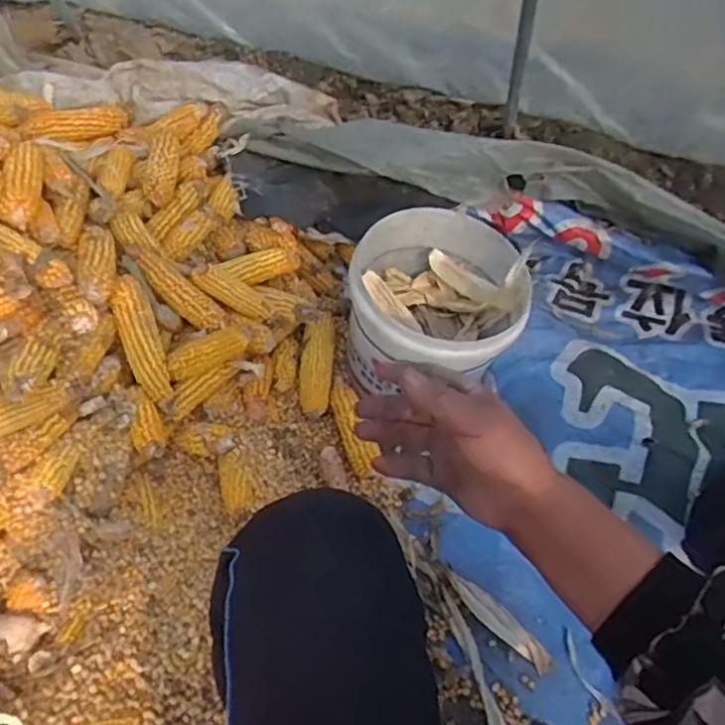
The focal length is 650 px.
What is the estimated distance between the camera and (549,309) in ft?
4.03

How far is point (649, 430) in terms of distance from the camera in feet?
3.50

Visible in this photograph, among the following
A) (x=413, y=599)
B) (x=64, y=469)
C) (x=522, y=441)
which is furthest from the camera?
(x=64, y=469)

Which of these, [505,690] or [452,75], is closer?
[505,690]

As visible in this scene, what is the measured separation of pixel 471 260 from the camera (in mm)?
1061

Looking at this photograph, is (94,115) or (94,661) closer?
(94,661)

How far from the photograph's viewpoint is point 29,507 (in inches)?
32.36

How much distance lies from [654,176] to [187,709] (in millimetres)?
1155

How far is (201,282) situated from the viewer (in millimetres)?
1009

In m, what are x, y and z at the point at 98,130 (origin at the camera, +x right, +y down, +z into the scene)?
(-0.474, -0.417, 1.167)

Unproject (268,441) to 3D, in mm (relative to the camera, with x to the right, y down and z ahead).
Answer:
(-147, 124, 1020)

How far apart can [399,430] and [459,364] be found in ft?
1.48

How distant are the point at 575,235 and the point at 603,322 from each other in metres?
0.20

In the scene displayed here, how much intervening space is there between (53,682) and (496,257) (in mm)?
828

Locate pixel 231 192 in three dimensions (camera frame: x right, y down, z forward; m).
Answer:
(-0.227, -0.296, 1.127)

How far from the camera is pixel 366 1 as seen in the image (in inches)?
56.95

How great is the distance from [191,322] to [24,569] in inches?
16.09

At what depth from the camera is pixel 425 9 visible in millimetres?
1344

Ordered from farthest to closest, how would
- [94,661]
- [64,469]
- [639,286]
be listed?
[639,286] → [64,469] → [94,661]

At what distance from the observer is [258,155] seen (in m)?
1.26

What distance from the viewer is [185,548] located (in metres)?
0.89

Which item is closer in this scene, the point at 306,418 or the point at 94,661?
the point at 94,661

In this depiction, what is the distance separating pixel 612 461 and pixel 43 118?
1097mm
